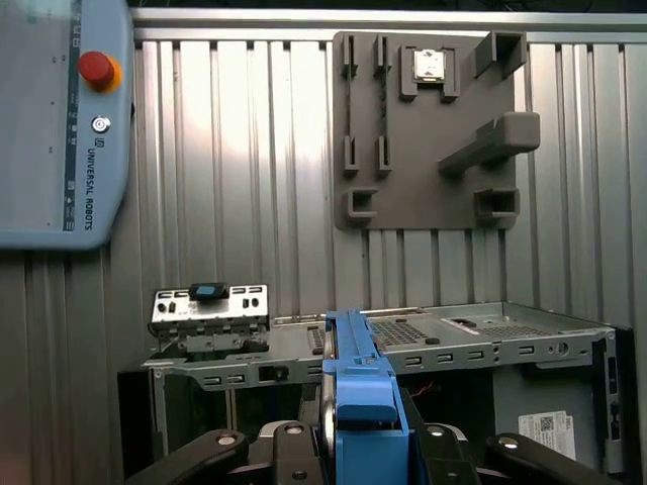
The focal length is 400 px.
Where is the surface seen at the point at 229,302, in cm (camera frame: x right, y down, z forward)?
(-7.2, 4.2, 30.6)

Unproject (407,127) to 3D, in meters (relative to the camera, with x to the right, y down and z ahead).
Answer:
(0.094, -0.132, 0.443)

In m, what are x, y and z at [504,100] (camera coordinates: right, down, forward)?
(0.208, -0.168, 0.454)

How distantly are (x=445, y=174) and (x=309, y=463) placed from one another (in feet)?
1.327

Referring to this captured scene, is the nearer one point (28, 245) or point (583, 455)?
point (583, 455)

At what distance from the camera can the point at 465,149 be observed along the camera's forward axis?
1.247 feet

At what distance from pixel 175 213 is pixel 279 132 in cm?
14.3

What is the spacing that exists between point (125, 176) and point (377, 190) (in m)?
0.261

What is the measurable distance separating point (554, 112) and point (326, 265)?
323 mm

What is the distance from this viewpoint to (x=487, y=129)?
42.3 centimetres

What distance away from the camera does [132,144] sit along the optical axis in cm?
42.7

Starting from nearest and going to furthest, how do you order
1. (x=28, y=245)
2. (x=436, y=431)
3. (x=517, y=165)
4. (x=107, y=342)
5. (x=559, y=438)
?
(x=436, y=431) < (x=559, y=438) < (x=28, y=245) < (x=107, y=342) < (x=517, y=165)

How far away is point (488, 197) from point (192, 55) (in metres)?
0.359

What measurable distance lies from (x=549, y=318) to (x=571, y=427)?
0.333 feet

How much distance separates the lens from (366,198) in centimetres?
42.5

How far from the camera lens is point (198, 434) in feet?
1.352

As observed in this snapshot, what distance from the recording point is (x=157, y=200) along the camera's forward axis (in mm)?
429

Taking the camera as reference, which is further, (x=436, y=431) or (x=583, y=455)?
(x=583, y=455)

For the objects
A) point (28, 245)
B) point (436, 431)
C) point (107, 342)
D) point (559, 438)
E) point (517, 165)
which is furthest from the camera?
point (517, 165)

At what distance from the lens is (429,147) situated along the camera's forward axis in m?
0.446

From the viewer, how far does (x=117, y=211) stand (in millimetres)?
425

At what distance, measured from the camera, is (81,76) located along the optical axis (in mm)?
389

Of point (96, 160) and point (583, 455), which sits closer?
point (583, 455)
